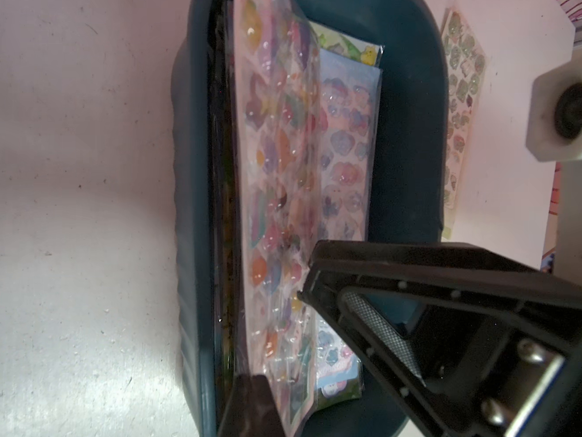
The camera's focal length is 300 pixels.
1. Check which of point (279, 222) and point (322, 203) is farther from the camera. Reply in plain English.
Given point (279, 222) and point (322, 203), the farther one from the lens is point (322, 203).
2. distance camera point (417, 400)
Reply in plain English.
The distance from the camera to point (417, 400) is 12.1 cm.
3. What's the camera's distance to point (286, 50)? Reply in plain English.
Relative to the camera, point (286, 50) sits at a depth of 12.6 cm.
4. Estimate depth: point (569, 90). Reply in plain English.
The distance between the lens and point (569, 90) is 12.8 cm.
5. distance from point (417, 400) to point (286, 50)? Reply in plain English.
The direct distance between point (417, 400) and point (286, 50) works out to 14.0 cm.
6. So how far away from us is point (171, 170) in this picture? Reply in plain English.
The picture puts point (171, 170) at a depth of 15.3 cm.
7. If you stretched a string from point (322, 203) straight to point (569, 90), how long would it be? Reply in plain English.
Going straight from point (322, 203) to point (569, 90) covers 10.5 cm.
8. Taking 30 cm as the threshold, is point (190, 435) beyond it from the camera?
no
